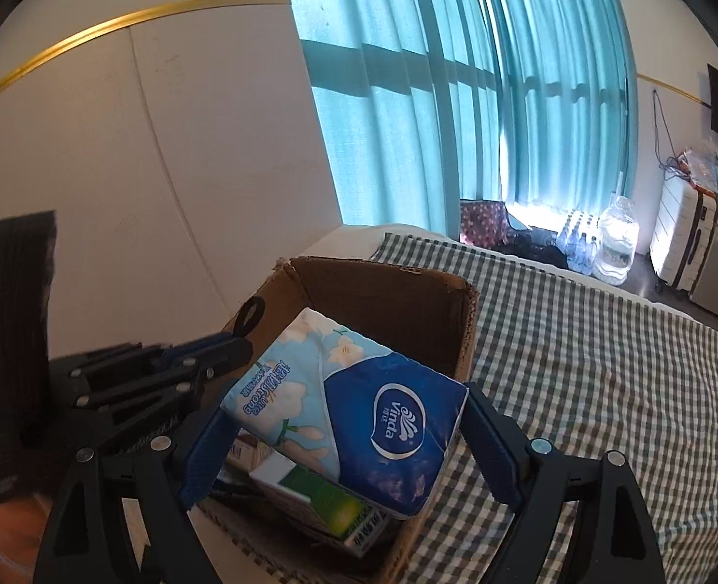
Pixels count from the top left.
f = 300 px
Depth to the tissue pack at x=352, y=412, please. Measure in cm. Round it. Roughly 9 centimeters
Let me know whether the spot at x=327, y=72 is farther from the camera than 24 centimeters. Yes
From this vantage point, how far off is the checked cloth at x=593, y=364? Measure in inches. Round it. Roughly 11 inches
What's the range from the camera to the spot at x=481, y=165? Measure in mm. Roughly 1440 millimeters
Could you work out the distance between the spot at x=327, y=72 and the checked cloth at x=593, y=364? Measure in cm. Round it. Roughly 77 centimeters
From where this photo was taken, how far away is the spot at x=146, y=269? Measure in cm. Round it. Roughly 34 centimeters
